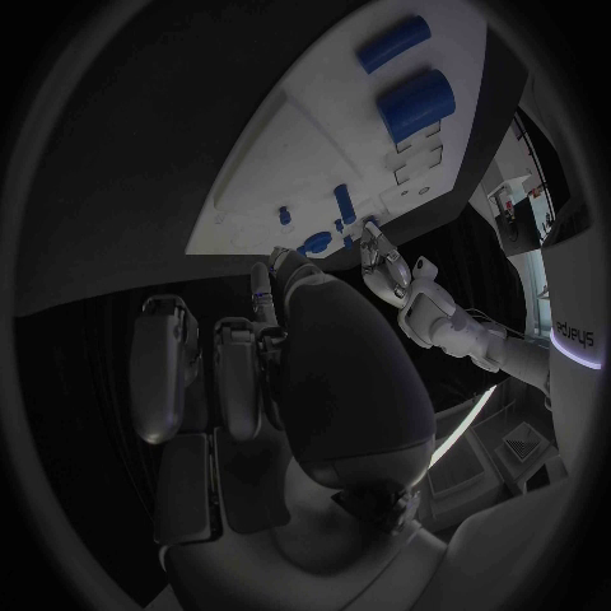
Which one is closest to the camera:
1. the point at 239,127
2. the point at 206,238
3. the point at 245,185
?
the point at 239,127

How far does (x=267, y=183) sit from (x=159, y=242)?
0.161 metres

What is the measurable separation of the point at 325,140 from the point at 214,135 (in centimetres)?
9.1

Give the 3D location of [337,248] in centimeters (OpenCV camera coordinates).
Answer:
(10.5, -12.7, 46.7)

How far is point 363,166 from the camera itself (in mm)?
174

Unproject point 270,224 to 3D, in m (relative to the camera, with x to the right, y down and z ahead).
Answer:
(-0.045, -0.096, 0.242)

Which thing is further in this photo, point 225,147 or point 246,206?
point 246,206

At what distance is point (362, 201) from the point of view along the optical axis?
10.02 inches

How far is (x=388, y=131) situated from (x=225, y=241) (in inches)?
9.23

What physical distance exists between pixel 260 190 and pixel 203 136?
6.8 centimetres

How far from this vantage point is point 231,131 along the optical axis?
0.103m

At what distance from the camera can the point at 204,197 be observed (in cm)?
15.3

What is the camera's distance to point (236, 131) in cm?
10.4

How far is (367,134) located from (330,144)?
0.152 ft

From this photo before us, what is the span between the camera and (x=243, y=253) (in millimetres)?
299

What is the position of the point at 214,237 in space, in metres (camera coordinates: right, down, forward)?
(-0.122, -0.076, 0.216)

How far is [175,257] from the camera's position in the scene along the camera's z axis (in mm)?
221

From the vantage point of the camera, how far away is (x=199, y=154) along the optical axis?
0.354ft

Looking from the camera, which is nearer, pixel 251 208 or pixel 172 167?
pixel 172 167

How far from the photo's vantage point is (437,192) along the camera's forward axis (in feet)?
0.851

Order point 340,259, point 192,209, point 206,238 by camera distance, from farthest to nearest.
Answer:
point 340,259, point 206,238, point 192,209

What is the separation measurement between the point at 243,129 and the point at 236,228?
4.89 inches

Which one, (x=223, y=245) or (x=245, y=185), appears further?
(x=223, y=245)
